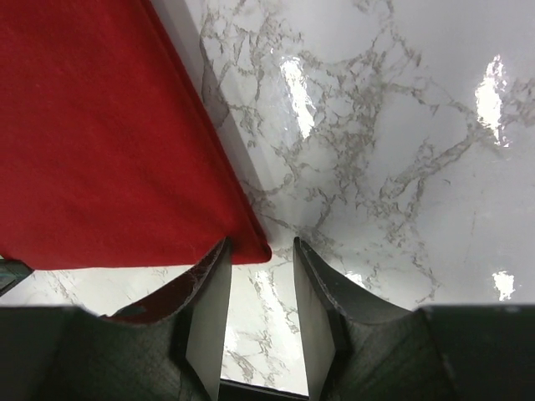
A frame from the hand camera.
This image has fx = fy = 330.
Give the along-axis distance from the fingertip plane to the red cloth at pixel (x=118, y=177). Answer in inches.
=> ~1.6 inches.
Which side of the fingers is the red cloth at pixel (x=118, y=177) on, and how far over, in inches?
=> Left by 3.0 inches.
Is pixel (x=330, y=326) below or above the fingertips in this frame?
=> Below.
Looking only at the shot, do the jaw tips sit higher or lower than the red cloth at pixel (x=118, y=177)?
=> Lower.
